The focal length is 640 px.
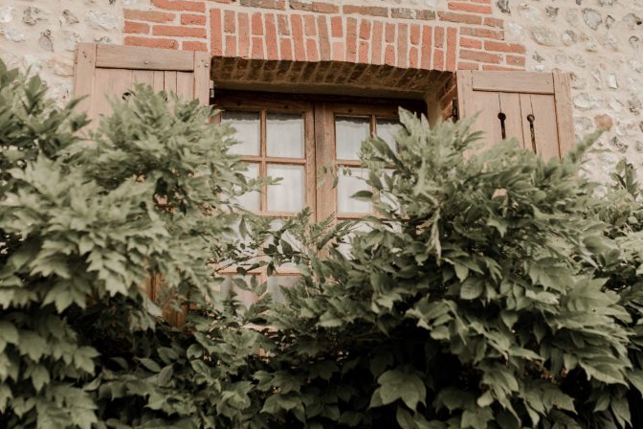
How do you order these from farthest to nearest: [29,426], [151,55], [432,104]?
[432,104] > [151,55] > [29,426]

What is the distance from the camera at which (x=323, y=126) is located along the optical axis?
3856 millimetres

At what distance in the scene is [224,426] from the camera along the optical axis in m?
2.54

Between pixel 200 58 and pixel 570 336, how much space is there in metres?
2.23

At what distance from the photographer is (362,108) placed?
3.96 metres

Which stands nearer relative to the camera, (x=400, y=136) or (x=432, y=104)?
(x=400, y=136)

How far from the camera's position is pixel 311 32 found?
3.55m

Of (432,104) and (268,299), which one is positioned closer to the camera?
(268,299)

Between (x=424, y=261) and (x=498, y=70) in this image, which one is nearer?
(x=424, y=261)

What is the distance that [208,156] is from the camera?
2428mm

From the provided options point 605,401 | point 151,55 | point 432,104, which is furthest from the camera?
point 432,104

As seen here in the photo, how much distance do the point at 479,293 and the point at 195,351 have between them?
114 cm

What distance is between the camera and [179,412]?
241 cm

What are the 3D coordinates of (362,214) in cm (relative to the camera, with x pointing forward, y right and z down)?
(377, 24, 0)

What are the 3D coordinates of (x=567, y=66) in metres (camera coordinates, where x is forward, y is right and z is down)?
(3.90, 1.51, -0.91)

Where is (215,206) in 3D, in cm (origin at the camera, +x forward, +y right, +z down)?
(254, -42, -3)

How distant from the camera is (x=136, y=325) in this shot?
2.47 meters

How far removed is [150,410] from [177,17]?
206 centimetres

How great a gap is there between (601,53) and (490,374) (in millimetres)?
2553

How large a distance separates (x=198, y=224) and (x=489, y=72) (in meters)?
2.11

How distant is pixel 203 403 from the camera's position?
100 inches

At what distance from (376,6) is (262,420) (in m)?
2.39

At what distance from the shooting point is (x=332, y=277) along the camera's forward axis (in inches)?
107
